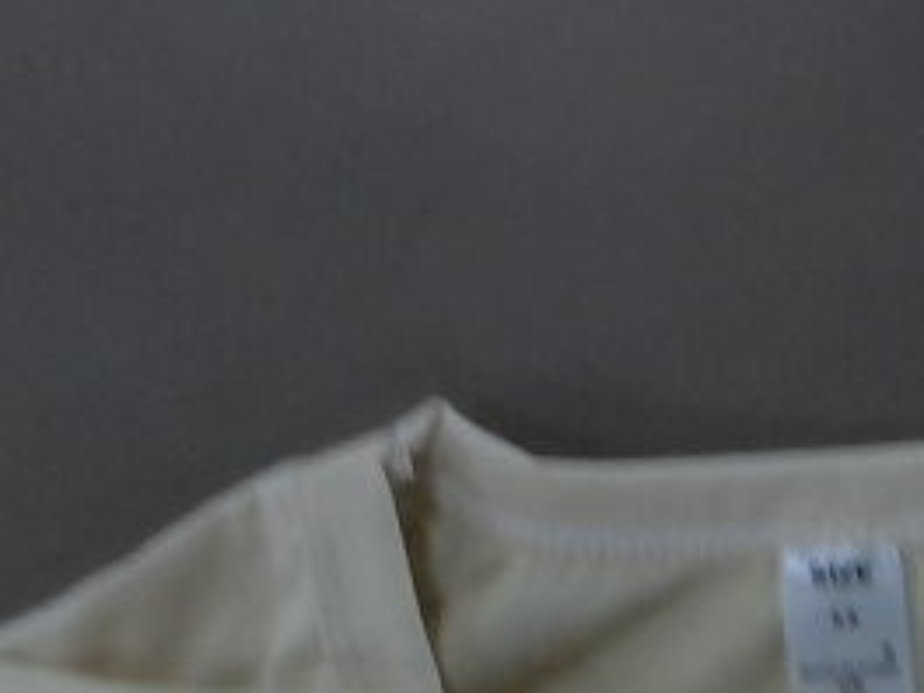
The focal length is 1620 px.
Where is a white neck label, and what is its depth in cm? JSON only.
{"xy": [845, 614], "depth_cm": 27.1}
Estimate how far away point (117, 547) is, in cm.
30.0
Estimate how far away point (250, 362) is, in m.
0.30
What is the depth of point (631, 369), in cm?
28.5
